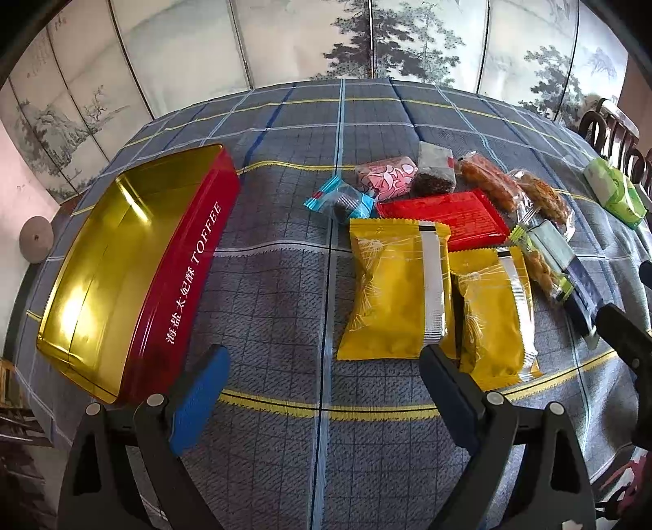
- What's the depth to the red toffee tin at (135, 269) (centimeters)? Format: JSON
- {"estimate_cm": 20.1}
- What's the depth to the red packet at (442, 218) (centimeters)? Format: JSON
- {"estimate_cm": 17.7}
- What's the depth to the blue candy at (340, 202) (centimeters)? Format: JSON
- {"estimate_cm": 17.7}
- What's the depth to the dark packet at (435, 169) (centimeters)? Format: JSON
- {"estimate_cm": 19.1}
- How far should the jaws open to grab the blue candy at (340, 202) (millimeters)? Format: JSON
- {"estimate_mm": 29}
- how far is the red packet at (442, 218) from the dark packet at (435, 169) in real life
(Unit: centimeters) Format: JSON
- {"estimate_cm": 5.0}
